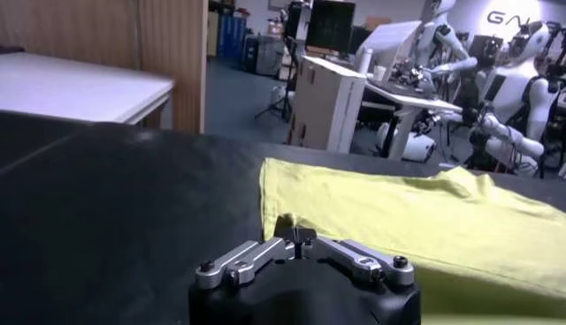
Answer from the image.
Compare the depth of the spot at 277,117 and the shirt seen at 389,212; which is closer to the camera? The shirt seen at 389,212 is closer.
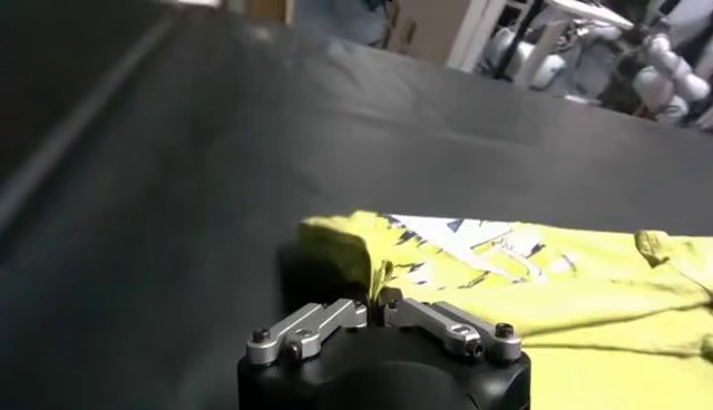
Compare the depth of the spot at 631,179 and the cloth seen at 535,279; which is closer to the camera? The cloth seen at 535,279 is closer.
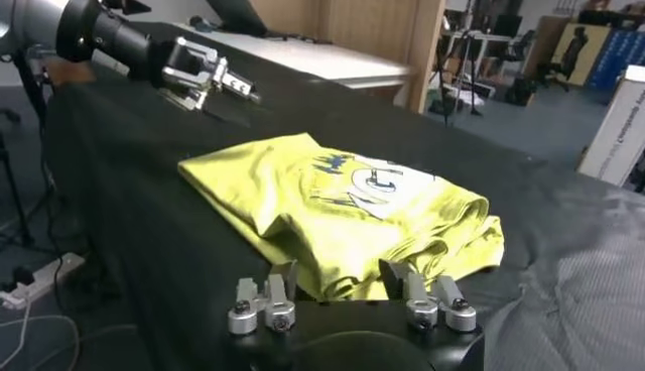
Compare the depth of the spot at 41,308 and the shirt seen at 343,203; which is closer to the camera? The shirt seen at 343,203 is closer.
